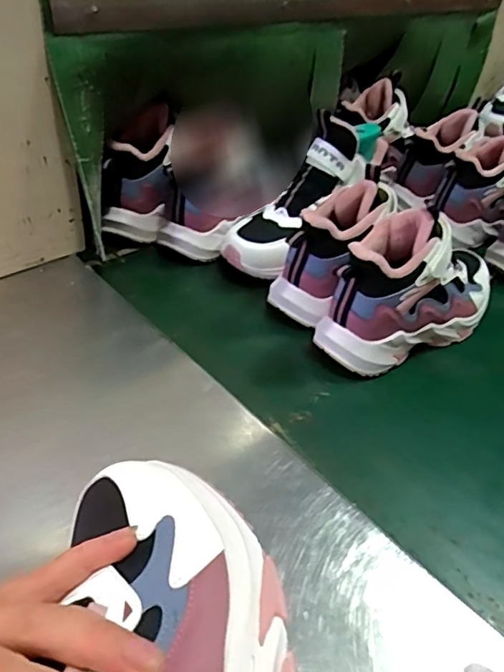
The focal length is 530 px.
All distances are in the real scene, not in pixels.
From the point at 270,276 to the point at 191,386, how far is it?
0.202 meters

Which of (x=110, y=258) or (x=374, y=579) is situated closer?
(x=374, y=579)

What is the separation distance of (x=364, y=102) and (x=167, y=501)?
73.0 centimetres

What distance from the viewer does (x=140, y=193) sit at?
0.616 metres

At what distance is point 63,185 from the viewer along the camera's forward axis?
530mm

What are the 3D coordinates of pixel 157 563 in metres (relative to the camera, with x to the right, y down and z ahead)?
(-0.040, 0.097, 0.228)

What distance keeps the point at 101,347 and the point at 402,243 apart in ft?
0.984

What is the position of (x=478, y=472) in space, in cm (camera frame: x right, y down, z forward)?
(18.7, 11.3, 44.1)

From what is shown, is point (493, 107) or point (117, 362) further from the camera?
point (493, 107)

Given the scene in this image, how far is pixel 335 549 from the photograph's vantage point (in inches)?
13.45

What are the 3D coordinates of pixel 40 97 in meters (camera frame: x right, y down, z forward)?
(-0.183, -0.206, 0.461)

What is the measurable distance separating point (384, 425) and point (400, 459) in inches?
1.46

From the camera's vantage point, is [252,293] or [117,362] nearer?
[117,362]

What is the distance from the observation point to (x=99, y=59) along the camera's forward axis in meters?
0.485

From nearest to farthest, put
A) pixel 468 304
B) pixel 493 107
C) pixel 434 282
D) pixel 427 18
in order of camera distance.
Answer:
pixel 434 282 → pixel 468 304 → pixel 427 18 → pixel 493 107

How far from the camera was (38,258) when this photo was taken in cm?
55.1

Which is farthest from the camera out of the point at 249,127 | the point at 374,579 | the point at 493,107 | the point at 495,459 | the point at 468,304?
the point at 493,107

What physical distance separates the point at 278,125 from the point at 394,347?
37.6 centimetres

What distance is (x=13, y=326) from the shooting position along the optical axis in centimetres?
49.0

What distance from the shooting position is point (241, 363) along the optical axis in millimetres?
517

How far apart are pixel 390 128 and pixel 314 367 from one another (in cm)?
45.6

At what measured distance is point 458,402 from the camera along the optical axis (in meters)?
0.504

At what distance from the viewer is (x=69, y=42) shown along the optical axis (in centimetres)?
45.6
